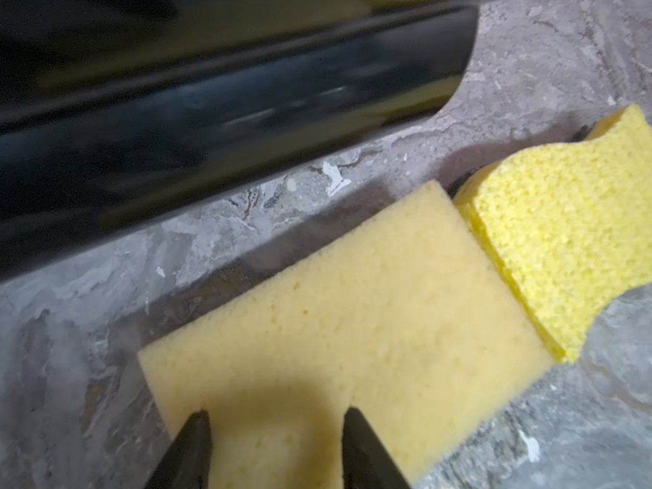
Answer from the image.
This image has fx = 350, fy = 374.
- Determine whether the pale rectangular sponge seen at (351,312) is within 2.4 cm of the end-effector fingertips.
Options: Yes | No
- No
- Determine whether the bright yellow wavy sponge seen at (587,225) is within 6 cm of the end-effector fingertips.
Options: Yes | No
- No
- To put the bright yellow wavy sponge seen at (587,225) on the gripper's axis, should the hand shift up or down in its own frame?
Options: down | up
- up
